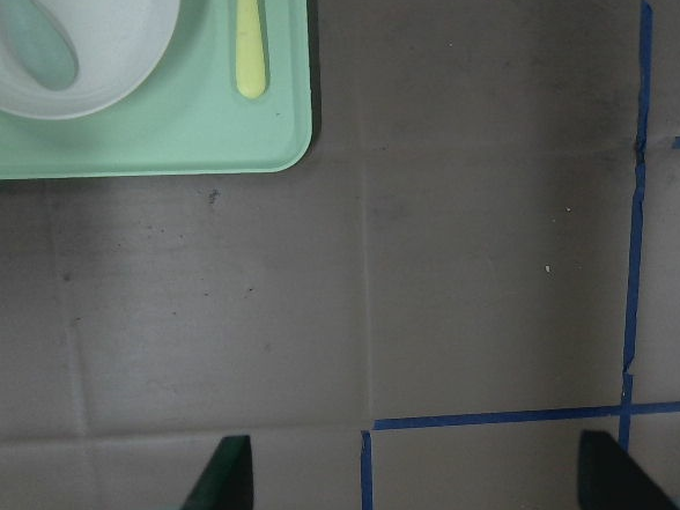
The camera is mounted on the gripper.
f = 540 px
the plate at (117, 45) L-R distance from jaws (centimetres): left 20.7
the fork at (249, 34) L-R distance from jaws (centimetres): left 10.8
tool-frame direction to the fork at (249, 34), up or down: up
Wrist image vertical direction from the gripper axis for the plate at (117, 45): up
